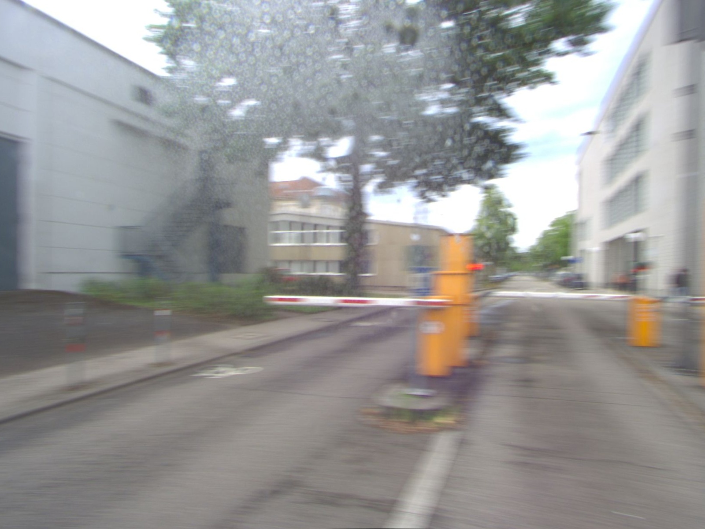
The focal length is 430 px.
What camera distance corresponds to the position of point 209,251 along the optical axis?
20.6 metres

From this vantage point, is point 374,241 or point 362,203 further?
point 374,241

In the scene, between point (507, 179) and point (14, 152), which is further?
point (507, 179)

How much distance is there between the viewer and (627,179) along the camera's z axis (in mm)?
35073

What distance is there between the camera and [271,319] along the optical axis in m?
12.3

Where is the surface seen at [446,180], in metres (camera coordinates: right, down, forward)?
(4.81, -4.08, 21.82)

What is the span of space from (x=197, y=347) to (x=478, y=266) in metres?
6.18

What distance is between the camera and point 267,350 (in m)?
8.37

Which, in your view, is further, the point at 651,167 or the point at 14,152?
the point at 651,167

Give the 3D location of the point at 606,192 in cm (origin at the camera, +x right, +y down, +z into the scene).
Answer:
(2630, -719, 4326)

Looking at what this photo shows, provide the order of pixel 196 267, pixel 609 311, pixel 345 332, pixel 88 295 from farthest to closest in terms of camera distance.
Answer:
pixel 196 267 → pixel 609 311 → pixel 88 295 → pixel 345 332

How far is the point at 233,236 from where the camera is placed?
22.2m

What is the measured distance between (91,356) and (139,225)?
916 centimetres

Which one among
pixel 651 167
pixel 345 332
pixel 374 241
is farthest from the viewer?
pixel 374 241

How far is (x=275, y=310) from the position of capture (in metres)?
12.9

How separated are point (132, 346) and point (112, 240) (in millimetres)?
9394

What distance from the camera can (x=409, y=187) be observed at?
23.4 m

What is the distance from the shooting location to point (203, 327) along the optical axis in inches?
405

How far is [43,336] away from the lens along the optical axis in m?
8.07

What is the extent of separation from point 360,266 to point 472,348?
10242 millimetres

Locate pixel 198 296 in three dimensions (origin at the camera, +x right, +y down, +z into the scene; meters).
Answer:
(-4.07, 0.82, 11.79)

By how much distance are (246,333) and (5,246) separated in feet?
26.8

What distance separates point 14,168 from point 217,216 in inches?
299
